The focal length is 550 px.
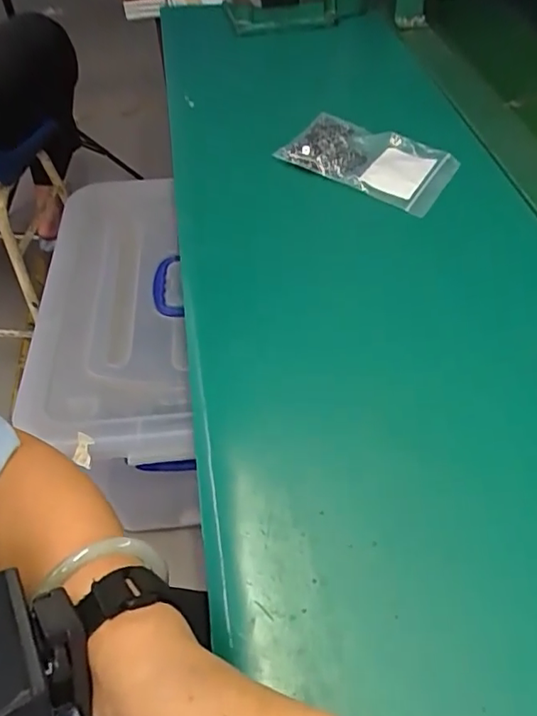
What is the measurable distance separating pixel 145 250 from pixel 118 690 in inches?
36.74

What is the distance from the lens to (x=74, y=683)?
0.696 ft

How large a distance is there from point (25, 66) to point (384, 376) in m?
1.079

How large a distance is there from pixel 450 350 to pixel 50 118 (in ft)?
3.568

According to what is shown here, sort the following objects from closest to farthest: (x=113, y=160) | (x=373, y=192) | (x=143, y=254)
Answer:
(x=373, y=192), (x=143, y=254), (x=113, y=160)

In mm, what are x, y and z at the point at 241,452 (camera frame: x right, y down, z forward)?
(-40, 141, 810)

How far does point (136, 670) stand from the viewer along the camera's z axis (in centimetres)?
20.1

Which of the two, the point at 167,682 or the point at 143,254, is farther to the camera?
the point at 143,254

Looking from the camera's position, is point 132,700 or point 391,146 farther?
point 391,146

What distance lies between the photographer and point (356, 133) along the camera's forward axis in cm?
52.2

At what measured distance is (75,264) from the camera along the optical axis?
1095mm

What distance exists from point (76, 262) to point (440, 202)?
2.688 ft

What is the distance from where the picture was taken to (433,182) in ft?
1.632

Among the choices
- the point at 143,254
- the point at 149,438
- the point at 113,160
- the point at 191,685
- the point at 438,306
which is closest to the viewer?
the point at 191,685

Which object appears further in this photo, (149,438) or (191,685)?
(149,438)

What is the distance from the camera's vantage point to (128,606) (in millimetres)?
228

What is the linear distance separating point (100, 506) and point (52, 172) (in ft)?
3.787

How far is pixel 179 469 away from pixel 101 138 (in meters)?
1.776

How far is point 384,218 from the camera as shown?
49.5 cm

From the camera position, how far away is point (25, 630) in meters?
0.214

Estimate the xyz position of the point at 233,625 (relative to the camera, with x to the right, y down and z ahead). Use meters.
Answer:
(-0.017, 0.133, 0.270)

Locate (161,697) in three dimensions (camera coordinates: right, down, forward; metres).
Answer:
(-0.037, 0.119, 0.191)

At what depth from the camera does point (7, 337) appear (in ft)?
4.130
